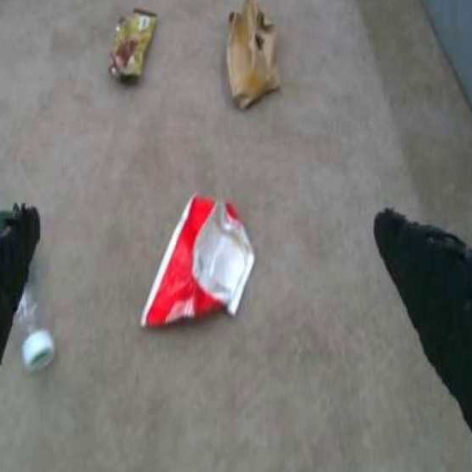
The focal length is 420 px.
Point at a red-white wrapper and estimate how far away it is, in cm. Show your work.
Location: (208, 260)
Endpoints: (187, 317), (230, 204)
Span in the image = sqrt((230 - 187)**2 + (317 - 204)**2) = 121 px
Physical span ~ 13.2 cm
Depth = focal length * physical span / span in the image = 420 * 13.2 / 121 = 45.8 cm
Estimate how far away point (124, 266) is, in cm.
52.0
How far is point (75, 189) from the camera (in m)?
0.61
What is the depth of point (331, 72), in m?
0.71
